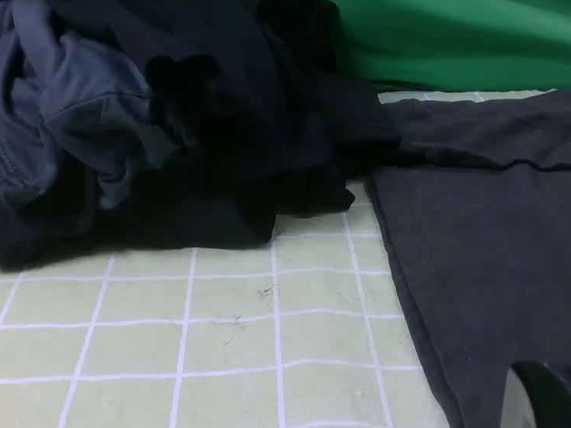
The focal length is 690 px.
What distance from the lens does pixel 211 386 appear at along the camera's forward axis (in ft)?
1.067

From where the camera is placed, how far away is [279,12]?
495 millimetres

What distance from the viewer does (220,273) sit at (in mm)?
402

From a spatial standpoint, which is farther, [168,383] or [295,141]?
[295,141]

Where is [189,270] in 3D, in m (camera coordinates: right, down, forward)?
(-0.056, 0.033, 0.405)

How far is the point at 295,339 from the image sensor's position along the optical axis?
35.2 centimetres

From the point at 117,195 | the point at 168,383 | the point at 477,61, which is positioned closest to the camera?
the point at 168,383

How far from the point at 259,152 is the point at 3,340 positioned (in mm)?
168

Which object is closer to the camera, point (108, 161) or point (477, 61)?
point (108, 161)

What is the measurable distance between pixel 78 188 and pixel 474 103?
0.369 meters

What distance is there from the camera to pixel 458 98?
636 millimetres

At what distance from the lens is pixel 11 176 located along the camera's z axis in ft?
1.253

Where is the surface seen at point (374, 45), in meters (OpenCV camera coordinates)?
(0.082, -0.153, 0.637)

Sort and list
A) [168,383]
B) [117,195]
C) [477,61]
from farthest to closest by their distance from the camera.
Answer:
1. [477,61]
2. [117,195]
3. [168,383]

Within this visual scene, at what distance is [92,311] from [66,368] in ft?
0.142

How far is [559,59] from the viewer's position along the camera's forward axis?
0.640 metres

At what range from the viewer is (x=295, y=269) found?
40.5 centimetres

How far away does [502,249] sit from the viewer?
0.409 m

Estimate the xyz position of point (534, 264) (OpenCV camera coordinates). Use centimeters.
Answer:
(14.3, 2.9, 39.6)

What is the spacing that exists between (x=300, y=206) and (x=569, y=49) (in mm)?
338

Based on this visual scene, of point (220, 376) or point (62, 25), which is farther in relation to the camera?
point (62, 25)

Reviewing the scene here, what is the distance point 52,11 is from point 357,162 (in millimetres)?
221

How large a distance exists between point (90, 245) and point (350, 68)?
32.6 cm
